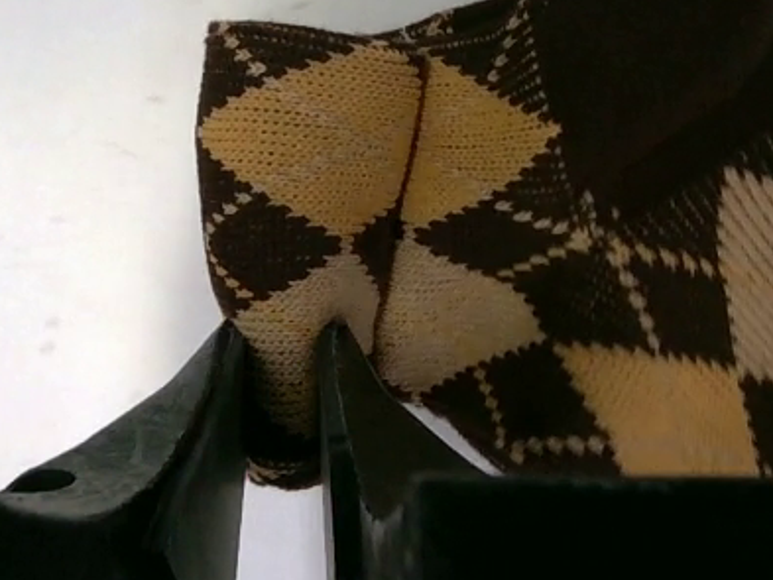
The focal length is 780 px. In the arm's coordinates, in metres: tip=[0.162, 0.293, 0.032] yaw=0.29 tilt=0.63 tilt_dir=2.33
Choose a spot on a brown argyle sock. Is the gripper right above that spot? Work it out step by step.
Brown argyle sock: pixel (604, 211)
Going straight down, the gripper lands at: (285, 338)
Offset right in the picture ≈ 0.055 m
Offset up in the picture ≈ 0.027 m
Picture right, in the arm's axes = (cos(yaw), sin(yaw)) = (cos(0.29), sin(0.29)) = (0.958, 0.286)
Picture up, in the arm's axes = (-sin(yaw), cos(yaw)) = (-0.286, 0.958)
Move = offset right × picture right + offset up × picture up = 0.055 × (0.958, 0.286) + 0.027 × (-0.286, 0.958) = (0.045, 0.042) m
Target = tip + move = (0.162, 0.293) + (0.045, 0.042) = (0.207, 0.335) m
Length of the move = √(0.045² + 0.042²) = 0.062 m
Lined up (within 0.02 m)? 0.062 ≥ 0.02, so no
